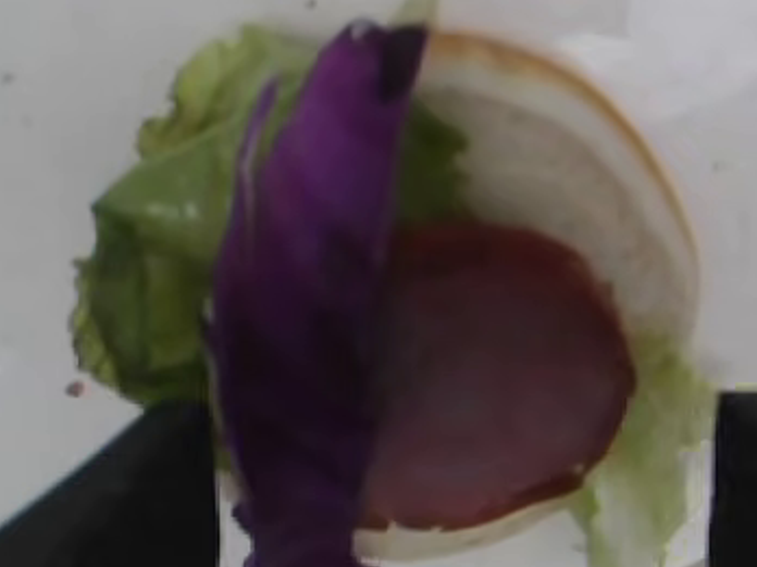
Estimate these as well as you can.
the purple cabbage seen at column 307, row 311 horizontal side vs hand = left
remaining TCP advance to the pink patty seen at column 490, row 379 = 1.3 inches
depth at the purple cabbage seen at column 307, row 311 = 5.4 inches
